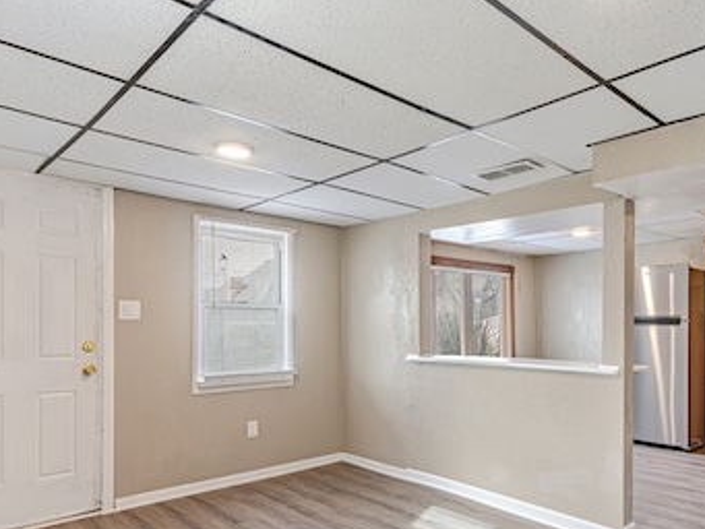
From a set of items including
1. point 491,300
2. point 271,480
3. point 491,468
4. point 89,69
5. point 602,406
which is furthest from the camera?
point 491,300

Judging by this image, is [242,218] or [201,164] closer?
[201,164]

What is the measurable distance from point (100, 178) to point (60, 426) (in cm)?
165

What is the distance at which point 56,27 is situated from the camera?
6.30 feet

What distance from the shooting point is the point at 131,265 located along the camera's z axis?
409 cm

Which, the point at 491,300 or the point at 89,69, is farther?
the point at 491,300

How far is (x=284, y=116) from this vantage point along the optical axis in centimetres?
257

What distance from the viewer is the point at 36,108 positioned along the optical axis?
2.61 meters

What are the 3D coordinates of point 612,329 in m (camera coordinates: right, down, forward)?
(1.57, 0.39, 3.02)

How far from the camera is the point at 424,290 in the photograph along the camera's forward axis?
4444 millimetres

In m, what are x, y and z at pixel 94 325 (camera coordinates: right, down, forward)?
(-1.73, 0.45, 3.92)

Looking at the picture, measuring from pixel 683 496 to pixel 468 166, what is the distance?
115 inches

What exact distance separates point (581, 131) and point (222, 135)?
177 centimetres

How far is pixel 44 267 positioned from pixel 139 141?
4.41ft

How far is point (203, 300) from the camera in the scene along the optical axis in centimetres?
447

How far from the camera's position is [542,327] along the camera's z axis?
699cm

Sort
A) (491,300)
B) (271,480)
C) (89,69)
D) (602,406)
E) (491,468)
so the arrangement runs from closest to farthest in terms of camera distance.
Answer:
(89,69), (602,406), (491,468), (271,480), (491,300)

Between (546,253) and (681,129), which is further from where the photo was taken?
(546,253)

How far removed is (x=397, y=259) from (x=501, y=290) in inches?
106

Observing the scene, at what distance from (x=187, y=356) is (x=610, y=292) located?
3101 millimetres

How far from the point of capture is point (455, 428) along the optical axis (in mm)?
3990

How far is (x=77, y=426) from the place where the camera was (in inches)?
149

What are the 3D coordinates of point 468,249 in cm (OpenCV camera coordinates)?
(141, -16, 629)
